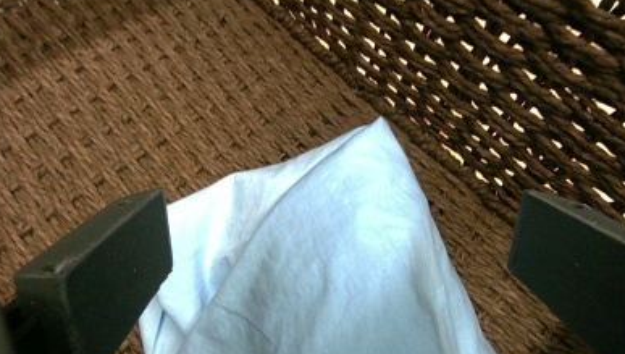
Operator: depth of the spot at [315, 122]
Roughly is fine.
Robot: Roughly 21 cm from the viewpoint.
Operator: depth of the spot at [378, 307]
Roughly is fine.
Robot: Roughly 11 cm from the viewpoint.
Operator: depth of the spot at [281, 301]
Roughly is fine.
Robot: Roughly 12 cm from the viewpoint.
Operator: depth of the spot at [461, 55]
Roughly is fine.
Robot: Roughly 15 cm from the viewpoint.
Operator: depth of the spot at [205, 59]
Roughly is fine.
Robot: Roughly 22 cm from the viewpoint.
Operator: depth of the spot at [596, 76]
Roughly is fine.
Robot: Roughly 12 cm from the viewpoint.
